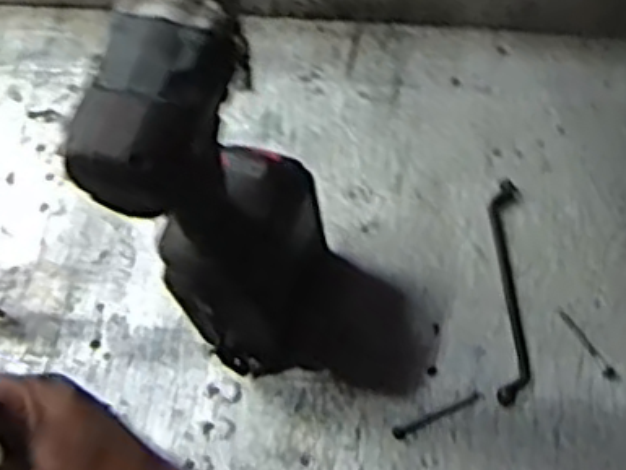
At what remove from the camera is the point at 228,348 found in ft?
2.341

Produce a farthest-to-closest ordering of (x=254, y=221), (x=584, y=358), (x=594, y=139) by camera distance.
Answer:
(x=594, y=139) > (x=584, y=358) > (x=254, y=221)

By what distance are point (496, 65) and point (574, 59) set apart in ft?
0.226

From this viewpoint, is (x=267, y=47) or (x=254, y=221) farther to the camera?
(x=267, y=47)

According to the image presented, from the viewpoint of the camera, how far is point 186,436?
0.733 m

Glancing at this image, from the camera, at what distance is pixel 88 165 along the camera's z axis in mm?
463

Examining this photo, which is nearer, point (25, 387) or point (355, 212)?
point (25, 387)

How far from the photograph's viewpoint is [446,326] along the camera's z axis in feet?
2.454

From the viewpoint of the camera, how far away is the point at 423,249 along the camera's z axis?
2.556ft

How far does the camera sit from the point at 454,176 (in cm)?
80.7

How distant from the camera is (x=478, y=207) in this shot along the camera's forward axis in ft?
2.582

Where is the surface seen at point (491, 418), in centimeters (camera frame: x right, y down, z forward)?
(13.6, 14.0, 71.0)

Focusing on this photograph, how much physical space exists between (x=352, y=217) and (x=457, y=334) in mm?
137

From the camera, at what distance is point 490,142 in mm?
817

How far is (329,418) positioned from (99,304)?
8.47 inches

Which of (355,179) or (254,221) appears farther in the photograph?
(355,179)

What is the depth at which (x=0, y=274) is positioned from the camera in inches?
32.16

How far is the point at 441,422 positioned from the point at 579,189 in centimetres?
22.8

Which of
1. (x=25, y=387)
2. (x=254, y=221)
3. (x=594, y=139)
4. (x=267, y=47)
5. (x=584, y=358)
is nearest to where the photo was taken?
(x=25, y=387)

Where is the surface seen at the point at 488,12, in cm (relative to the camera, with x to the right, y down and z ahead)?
(15.5, -19.5, 85.1)

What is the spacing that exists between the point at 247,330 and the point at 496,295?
20.2cm

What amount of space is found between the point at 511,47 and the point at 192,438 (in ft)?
1.457

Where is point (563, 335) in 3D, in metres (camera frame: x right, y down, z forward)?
(0.196, 0.079, 0.733)
